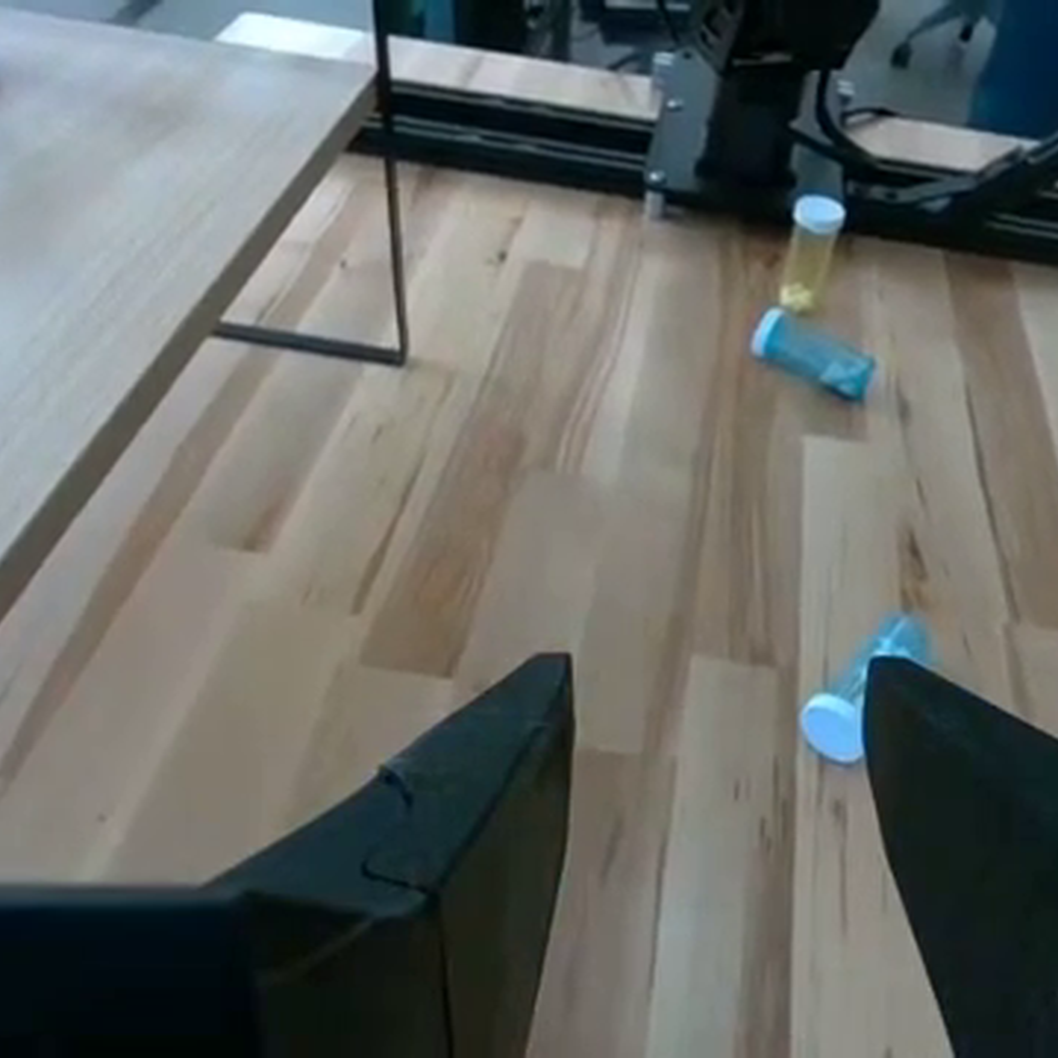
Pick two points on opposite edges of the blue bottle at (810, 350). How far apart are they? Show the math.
True size: about 6.4 cm
Opposite edges: (757, 326), (869, 378)
Size in pixels = sqrt((869 - 757)^2 + (378 - 326)^2) = 123 px
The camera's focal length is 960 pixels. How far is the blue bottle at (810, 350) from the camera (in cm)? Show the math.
Distance = focal length * true size / size in pixels = 960 * 6.4 / 123 = 50.0 cm
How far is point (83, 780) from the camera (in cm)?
32.0
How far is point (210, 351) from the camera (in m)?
0.471
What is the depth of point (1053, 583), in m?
0.429
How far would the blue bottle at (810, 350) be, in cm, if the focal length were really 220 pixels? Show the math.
Distance = focal length * true size / size in pixels = 220 * 6.4 / 123 = 11.4 cm
